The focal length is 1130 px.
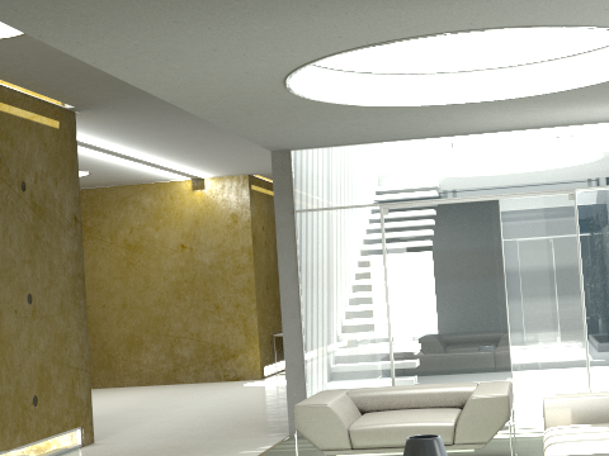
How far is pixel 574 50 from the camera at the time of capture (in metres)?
8.11

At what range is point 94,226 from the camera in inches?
733

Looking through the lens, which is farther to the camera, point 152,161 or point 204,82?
point 152,161

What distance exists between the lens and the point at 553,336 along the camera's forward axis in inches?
396

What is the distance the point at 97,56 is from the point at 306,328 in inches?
193

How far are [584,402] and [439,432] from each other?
105cm

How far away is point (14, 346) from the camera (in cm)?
966

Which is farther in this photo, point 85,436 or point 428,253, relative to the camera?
point 85,436

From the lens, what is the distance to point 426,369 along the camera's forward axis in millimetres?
10264

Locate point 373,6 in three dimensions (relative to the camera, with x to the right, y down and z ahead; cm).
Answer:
(34, -107, 545)

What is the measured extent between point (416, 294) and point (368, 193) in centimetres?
105

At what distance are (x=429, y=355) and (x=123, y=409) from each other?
5575 mm

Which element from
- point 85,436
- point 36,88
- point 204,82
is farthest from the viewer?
point 85,436

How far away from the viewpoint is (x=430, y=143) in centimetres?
1039

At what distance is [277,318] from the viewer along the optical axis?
63.5ft

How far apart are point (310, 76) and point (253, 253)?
10321 mm

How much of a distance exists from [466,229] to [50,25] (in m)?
5.59

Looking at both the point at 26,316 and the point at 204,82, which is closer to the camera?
the point at 204,82

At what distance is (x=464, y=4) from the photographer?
5.50 metres

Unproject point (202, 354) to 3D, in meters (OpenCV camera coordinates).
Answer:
(-1.64, 2.03, 18.14)

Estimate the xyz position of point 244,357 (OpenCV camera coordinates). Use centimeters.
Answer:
(-96, 208, 1800)

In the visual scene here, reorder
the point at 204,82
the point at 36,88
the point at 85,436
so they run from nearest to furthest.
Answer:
the point at 204,82 → the point at 36,88 → the point at 85,436

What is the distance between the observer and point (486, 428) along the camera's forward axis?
24.5 ft
